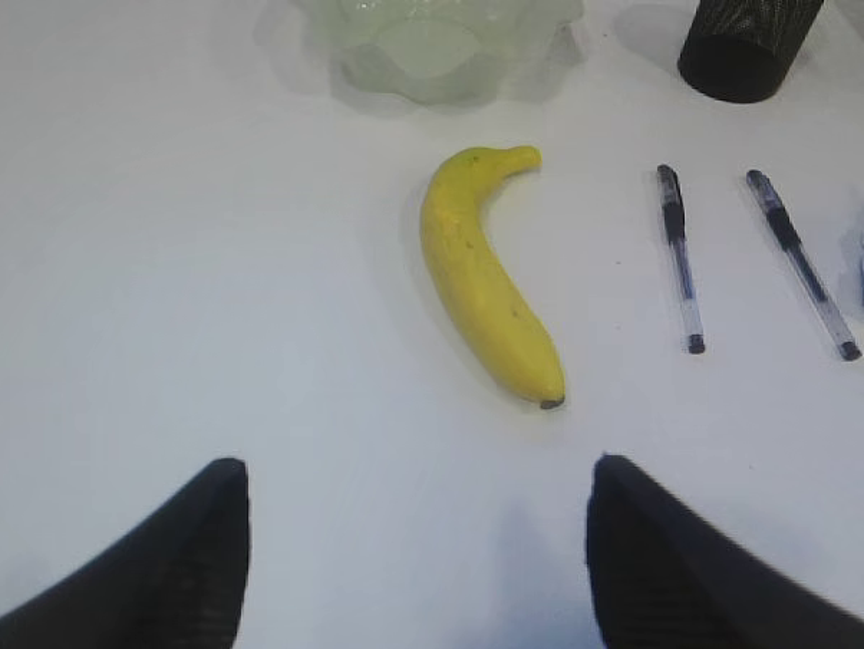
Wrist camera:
Question: please estimate depth for the yellow banana at <488, 277>
(A) 153 cm (B) 77 cm (C) 306 cm (D) 38 cm
Answer: D

Question: Where is the yellow banana at <488, 277> left-right relative to the gripper fingers, and how far?
(A) left: 4 cm (B) right: 4 cm
Answer: B

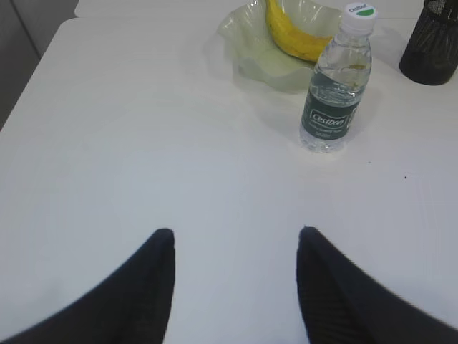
Question: please estimate depth for the bottle at <334, 87>
(A) 38 cm (B) 23 cm
Answer: A

Question: Where is the bottle at <334, 87> left-right relative to the gripper fingers, and how far?
(A) right: 11 cm (B) left: 11 cm
Answer: A

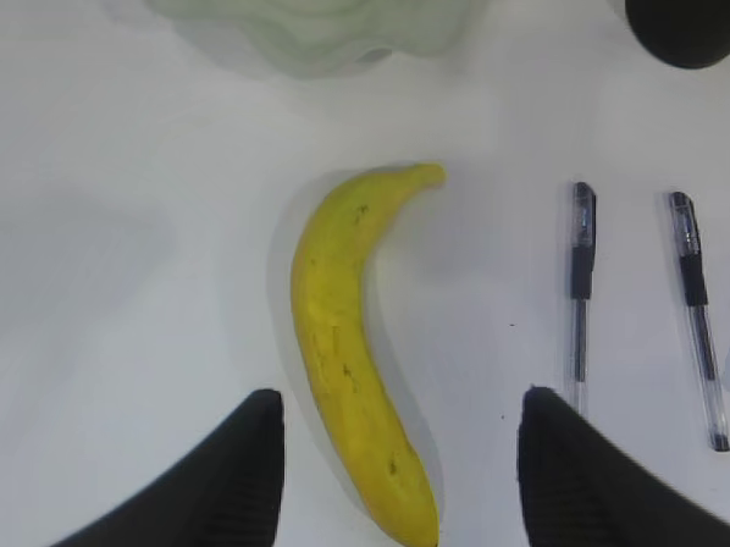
Question: please estimate depth for the curved yellow banana at <355, 354>
(A) 6 cm (B) 28 cm (C) 13 cm
Answer: B

Question: Where is the curved yellow banana at <355, 354> left-right relative to the gripper fingers, and how far in cm? Round it.
Answer: left: 2 cm

